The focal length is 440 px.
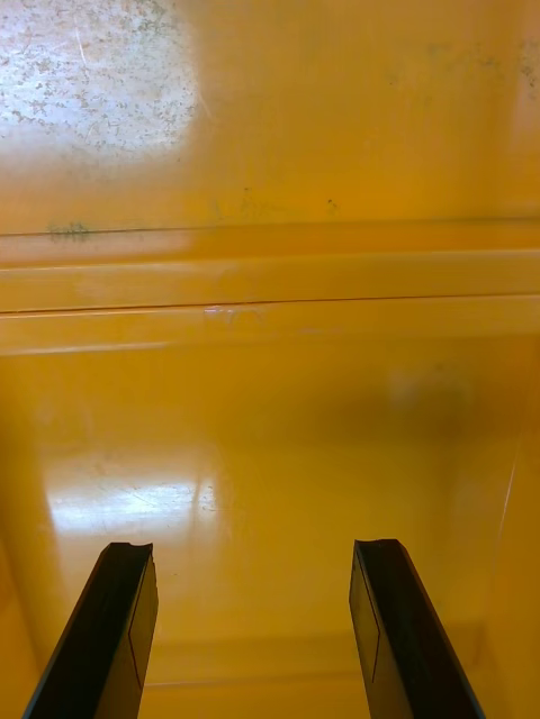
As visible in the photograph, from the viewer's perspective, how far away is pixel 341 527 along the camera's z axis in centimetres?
26.4

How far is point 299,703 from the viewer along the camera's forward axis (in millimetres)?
301

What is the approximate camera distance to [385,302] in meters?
0.15

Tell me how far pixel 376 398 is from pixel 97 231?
0.16 metres

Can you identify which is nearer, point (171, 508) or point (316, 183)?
point (316, 183)

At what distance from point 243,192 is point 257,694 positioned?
328 millimetres

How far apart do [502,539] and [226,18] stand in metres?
0.31

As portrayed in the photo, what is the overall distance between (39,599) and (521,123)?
37.1cm

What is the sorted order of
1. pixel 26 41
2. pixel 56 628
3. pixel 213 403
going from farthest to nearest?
pixel 56 628 > pixel 213 403 > pixel 26 41

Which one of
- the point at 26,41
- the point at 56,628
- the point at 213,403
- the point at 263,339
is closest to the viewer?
the point at 263,339

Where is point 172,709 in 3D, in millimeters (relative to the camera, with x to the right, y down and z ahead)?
(-58, 244, 295)

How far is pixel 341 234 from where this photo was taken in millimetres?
190

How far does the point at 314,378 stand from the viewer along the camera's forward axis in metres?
0.23

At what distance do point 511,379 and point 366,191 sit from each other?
0.13 meters

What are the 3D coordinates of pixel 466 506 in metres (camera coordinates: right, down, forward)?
(0.123, 0.094, 0.261)

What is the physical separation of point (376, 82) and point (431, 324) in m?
0.11

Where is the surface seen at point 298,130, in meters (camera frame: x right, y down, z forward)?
(0.017, -0.093, 0.188)

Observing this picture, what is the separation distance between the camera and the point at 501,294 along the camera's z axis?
148mm

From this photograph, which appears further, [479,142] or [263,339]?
[479,142]

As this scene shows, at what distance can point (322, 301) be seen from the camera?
0.15m

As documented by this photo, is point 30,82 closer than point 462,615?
Yes

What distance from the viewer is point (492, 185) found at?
0.20 meters

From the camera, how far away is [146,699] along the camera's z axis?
0.987 feet
